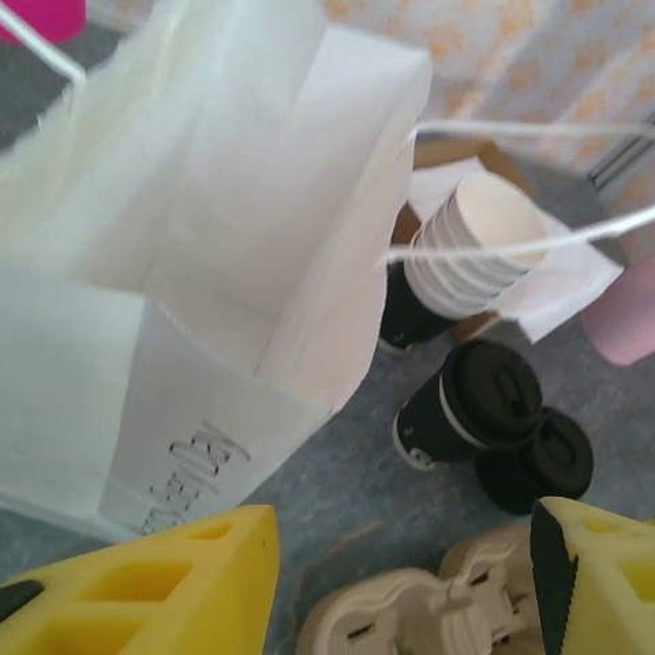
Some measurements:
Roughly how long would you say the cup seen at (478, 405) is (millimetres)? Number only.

123

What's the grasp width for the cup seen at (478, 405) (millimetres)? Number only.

78

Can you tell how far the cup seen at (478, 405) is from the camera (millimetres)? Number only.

378

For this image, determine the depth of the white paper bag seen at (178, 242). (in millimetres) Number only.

414

